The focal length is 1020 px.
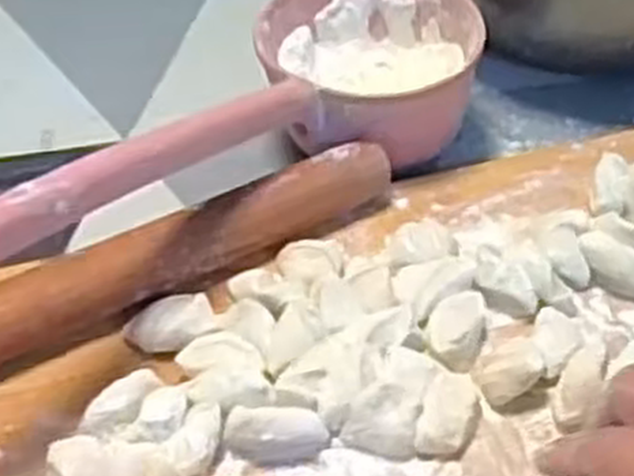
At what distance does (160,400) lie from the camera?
1.388ft

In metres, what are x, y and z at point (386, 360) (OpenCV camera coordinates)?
(0.030, 0.051, 0.436)

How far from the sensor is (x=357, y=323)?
0.45 m

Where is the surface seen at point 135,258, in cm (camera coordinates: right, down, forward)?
(-7.6, 0.8, 46.7)

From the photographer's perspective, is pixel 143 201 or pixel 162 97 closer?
pixel 143 201

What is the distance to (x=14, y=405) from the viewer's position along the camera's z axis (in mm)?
448

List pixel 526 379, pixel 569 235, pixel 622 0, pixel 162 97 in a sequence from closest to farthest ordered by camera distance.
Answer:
pixel 526 379 → pixel 569 235 → pixel 622 0 → pixel 162 97

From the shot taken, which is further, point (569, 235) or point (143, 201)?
point (143, 201)

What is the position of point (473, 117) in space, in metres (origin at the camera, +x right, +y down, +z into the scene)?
(0.092, -0.071, 0.597)

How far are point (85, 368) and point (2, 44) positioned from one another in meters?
0.28

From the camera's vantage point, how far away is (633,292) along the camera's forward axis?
0.47 metres

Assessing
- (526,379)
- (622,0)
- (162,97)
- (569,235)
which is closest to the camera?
(526,379)

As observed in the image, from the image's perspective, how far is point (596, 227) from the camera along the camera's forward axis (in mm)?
483

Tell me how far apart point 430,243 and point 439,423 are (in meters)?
0.10

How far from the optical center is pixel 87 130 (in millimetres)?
612

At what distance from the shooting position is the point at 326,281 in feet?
1.53

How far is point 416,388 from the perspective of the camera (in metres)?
0.42

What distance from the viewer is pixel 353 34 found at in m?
0.59

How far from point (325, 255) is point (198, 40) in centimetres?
24.1

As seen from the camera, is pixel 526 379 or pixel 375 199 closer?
pixel 526 379

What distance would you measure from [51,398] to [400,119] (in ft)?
0.67

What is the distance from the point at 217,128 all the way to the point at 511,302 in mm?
152
